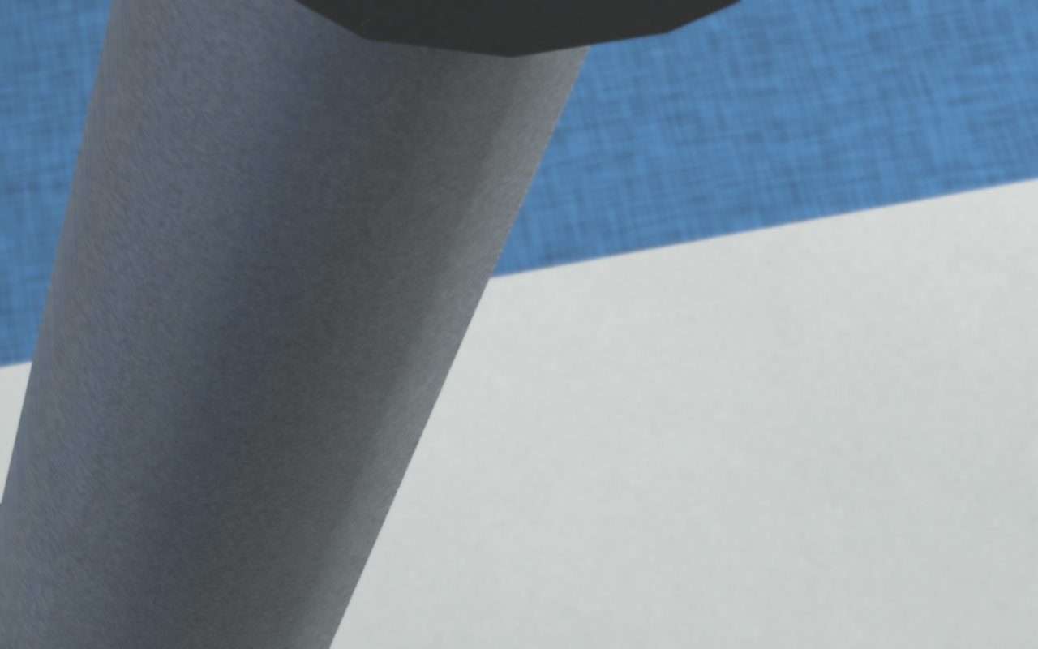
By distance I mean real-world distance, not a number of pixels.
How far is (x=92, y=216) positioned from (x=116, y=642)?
0.109m

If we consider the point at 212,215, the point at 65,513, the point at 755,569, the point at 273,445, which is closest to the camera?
the point at 212,215

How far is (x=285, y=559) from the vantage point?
0.541 meters

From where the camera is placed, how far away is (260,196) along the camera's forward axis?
44.9cm

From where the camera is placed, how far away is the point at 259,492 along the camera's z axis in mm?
517

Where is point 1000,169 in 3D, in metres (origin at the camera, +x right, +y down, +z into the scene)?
(0.315, -0.101, 2.049)

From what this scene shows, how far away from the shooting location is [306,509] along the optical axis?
1.728ft

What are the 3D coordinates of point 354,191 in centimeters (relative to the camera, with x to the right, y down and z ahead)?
(-2.3, -1.9, 44.5)

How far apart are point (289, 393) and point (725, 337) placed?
0.432 meters

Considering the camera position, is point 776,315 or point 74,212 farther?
point 776,315

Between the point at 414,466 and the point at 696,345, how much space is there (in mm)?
90

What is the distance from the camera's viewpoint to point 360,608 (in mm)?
869

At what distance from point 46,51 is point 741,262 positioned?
49.04 inches

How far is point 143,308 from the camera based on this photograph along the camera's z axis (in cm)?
48.6

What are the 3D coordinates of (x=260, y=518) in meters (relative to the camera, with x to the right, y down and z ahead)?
(-0.043, 0.032, 0.524)

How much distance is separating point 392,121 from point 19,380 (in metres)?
0.493

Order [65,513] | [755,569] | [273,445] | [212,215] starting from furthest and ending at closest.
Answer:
[755,569] > [65,513] > [273,445] > [212,215]

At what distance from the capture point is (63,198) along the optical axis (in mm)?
2040

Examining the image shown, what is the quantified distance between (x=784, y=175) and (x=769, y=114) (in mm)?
49

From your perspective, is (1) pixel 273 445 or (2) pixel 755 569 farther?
(2) pixel 755 569

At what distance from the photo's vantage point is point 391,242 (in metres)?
0.459

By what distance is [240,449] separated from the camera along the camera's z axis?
1.661 feet
